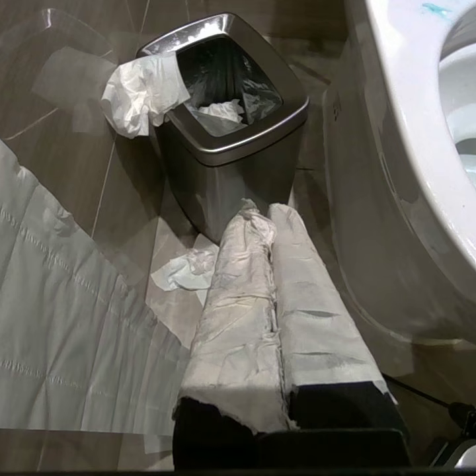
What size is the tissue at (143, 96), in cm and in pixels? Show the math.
Actual span ≈ 10.6 cm
Edges: (102, 110), (183, 83)
Span in the image = √((183 − 102)² + (110 − 83)²) = 85 px
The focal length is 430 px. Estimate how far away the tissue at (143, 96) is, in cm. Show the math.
Distance from the camera = focal length × actual span ÷ span in the image = 430 × 10.6 ÷ 85 = 53.6 cm
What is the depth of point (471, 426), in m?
0.522
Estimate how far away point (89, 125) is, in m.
0.485
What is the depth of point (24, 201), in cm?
18.5
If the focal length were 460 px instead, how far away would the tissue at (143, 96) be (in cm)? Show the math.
Distance from the camera = focal length × actual span ÷ span in the image = 460 × 10.6 ÷ 85 = 57.4 cm
